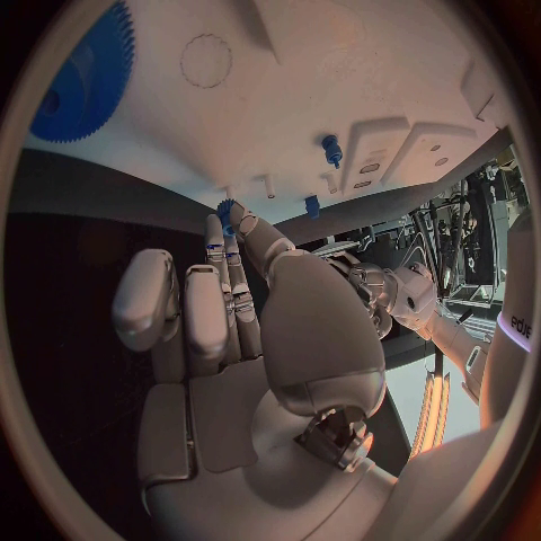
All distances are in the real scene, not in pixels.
The Euclidean distance from the spot at pixel [246, 131] to the spot at pixel [389, 179] measures 0.20 m.
Comparing the spot at pixel [389, 179] with the spot at pixel [301, 147], the nearer to the camera is the spot at pixel [301, 147].
The spot at pixel [196, 173] has a depth from the camera of 0.11 m.
